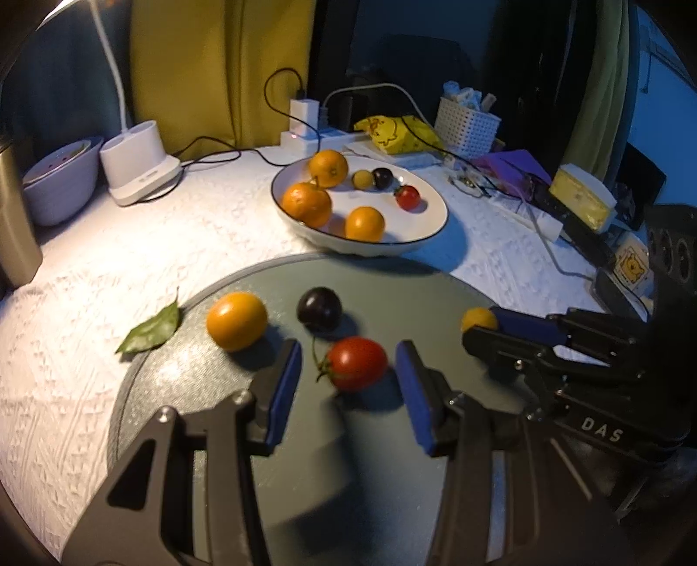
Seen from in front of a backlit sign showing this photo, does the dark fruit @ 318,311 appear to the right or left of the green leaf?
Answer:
Right.
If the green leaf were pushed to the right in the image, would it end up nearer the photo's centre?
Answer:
Yes.
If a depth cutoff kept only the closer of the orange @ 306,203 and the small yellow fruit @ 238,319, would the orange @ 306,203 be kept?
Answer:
No.
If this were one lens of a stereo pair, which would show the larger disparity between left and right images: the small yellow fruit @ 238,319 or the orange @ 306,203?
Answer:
The small yellow fruit.
